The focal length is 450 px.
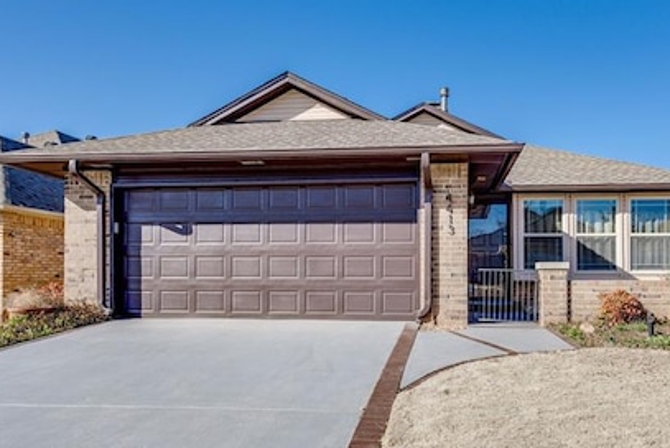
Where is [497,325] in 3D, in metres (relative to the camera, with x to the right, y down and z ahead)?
(2.91, 1.79, 7.64)

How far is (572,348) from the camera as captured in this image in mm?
5811

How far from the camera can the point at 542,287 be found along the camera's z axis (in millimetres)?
7530

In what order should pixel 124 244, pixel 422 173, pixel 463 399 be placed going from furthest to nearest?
pixel 124 244, pixel 422 173, pixel 463 399

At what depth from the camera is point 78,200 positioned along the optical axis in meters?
8.88

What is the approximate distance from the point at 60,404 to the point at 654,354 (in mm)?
6759

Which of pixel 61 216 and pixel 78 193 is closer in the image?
pixel 78 193

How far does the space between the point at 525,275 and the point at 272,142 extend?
21.2 ft

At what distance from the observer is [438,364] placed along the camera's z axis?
520 centimetres

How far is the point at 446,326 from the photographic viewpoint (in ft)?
24.3

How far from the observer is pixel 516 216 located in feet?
34.3

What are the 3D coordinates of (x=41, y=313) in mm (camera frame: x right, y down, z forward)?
(-4927, 1554, 8194)

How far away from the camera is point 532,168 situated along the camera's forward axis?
11125mm

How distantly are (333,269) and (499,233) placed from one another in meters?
5.52

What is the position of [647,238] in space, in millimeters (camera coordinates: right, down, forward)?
(7335, 323, 9823)

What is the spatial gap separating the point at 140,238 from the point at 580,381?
301 inches

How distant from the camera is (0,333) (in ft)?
23.8

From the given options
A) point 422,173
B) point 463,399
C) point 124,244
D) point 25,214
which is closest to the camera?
point 463,399

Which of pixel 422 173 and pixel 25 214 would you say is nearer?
pixel 422 173

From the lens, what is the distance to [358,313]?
788 cm

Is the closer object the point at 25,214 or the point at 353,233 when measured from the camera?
the point at 353,233

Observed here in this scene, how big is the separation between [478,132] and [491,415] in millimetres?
10567

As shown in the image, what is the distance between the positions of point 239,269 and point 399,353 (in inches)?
148
